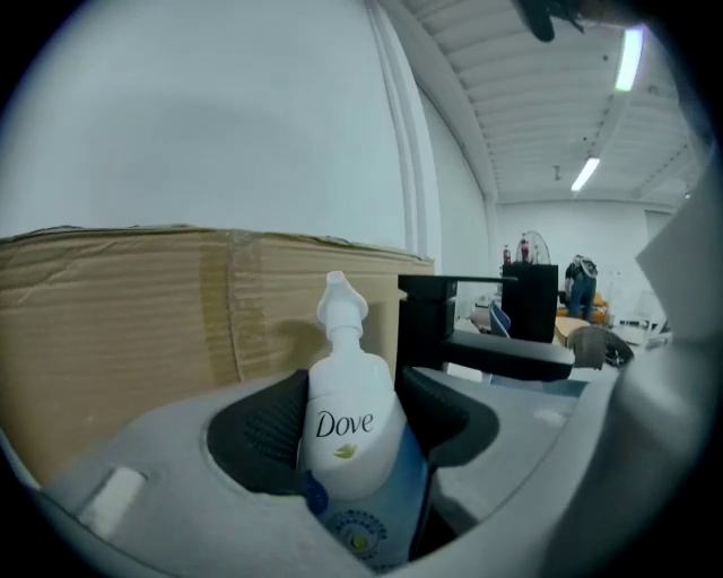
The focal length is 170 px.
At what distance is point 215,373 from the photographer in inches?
3.30

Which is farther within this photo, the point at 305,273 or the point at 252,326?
the point at 305,273

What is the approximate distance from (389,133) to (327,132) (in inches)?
6.86

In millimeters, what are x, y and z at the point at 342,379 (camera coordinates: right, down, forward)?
(-8, 44, 75)

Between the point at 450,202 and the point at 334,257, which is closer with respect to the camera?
the point at 334,257

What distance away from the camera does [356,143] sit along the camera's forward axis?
20.7cm

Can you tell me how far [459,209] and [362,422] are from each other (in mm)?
1704

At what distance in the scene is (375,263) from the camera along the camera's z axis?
0.614 feet

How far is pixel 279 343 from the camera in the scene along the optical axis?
116mm

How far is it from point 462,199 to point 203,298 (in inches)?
76.34

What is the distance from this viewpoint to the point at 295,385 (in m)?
0.070

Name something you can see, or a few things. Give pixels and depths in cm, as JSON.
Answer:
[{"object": "white plastic pump bottle", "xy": [342, 420], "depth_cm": 6.3}]

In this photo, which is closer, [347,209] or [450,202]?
[347,209]

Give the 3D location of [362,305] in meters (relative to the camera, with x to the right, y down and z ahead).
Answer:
(0.001, 0.011, 0.108)

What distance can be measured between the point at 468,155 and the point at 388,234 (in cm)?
272.5

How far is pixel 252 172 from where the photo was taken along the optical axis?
0.119m

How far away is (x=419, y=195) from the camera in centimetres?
30.5

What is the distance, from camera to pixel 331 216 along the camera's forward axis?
7.27 inches
